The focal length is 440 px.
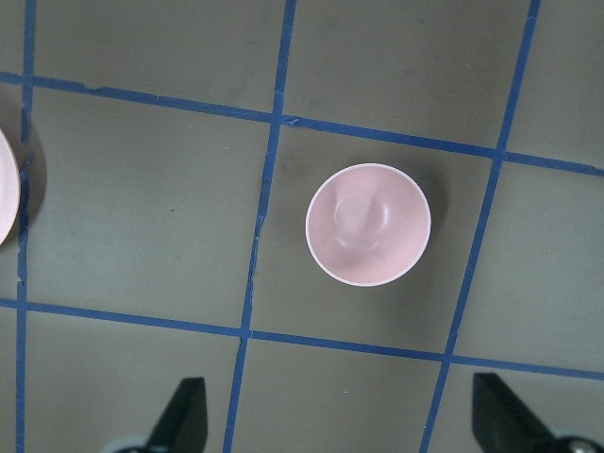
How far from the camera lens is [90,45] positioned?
1.374 ft

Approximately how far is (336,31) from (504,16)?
0.166 meters

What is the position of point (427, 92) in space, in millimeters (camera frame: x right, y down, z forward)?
(126, -137, 441)

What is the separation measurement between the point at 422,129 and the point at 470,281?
0.583 ft

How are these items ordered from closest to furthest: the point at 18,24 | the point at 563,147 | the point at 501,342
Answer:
1. the point at 18,24
2. the point at 563,147
3. the point at 501,342

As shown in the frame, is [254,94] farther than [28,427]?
No

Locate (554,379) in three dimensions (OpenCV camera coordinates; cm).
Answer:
(30.0, 18.1, 52.1)

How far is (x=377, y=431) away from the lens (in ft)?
1.728

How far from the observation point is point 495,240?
0.479 m

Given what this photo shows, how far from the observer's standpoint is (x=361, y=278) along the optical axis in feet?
1.419

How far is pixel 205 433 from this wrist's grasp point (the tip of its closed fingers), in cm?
4.8

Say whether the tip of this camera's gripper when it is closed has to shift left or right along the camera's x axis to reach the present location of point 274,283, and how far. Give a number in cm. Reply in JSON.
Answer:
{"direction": "left", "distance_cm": 4.4}

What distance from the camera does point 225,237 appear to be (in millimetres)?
466

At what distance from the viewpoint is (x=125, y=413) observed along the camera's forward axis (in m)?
0.508

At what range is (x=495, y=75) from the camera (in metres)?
0.440

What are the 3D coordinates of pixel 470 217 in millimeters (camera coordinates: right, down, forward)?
(180, -11, 473)

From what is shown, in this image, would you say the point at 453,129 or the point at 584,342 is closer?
the point at 453,129

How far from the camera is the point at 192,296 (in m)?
0.480

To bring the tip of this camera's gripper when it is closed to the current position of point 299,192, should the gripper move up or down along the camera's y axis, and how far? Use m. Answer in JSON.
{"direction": "up", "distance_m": 0.095}

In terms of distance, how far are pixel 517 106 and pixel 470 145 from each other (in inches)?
2.39

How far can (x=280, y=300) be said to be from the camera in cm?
48.5

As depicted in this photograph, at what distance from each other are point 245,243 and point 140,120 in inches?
6.43

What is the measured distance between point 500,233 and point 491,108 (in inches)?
5.29

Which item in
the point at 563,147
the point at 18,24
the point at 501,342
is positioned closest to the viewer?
the point at 18,24

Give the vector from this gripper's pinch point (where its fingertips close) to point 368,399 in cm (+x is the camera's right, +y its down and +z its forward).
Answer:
(6.5, 14.5, 35.6)

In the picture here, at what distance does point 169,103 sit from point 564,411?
0.578 meters

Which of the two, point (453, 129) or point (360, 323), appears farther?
point (360, 323)
